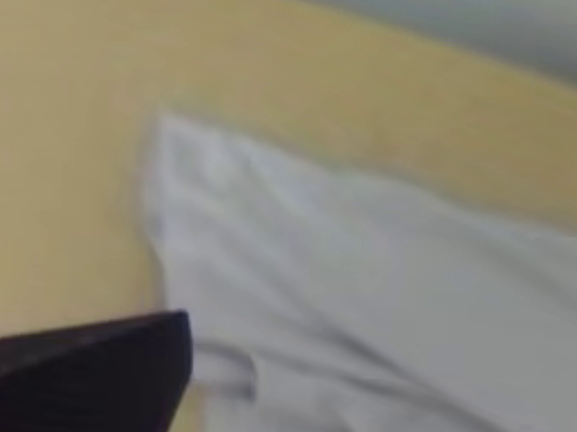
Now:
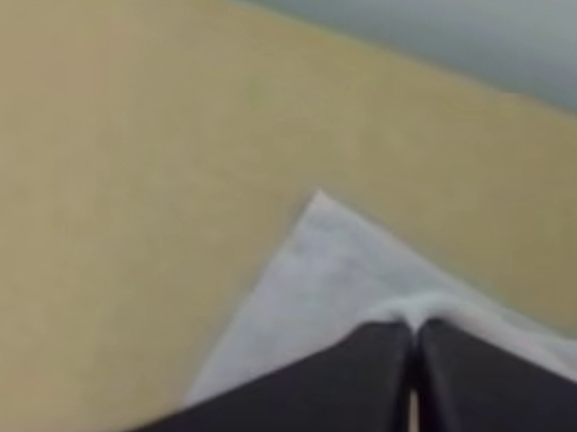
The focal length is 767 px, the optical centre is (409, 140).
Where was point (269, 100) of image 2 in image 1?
[223, 113]
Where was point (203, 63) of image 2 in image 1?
[128, 61]
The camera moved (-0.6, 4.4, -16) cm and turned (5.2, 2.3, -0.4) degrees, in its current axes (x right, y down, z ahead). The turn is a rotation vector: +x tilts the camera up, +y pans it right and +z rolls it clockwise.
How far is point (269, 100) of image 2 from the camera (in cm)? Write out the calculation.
In image 1: (223, 113)
Lens distortion: small
Corrected for the turn = (223, 113) rotated by (-5.2, -2.3, 0.4) degrees = (190, 181)
Shift in y = 181 - 100 = 81 px
Pixels from centre = 181 - 140 = 41 px
Depth = (focal length * move down - pixels from centre * move ahead) / shift = (767 * 4.4 - 41 * (-16)) / 81 = (3374.8 - (-656)) / 81 = 4030.8 / 81 = 49.8 cm
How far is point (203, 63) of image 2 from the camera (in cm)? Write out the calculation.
In image 1: (128, 61)
Lens distortion: too large to triangulate
Estimated depth ≈ 49.4 cm
